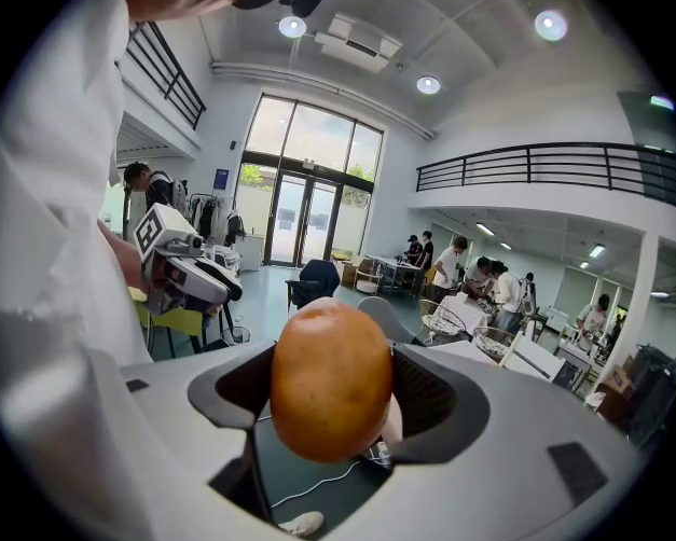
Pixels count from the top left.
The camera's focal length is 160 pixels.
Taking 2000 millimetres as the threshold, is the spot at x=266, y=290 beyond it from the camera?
Yes.
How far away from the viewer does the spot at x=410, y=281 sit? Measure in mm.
3839 millimetres.
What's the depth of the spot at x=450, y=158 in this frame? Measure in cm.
314 centimetres.
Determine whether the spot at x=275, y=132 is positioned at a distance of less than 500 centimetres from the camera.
Yes.
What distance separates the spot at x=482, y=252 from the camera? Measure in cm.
531 centimetres.
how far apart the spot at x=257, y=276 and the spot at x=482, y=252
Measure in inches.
312 inches.
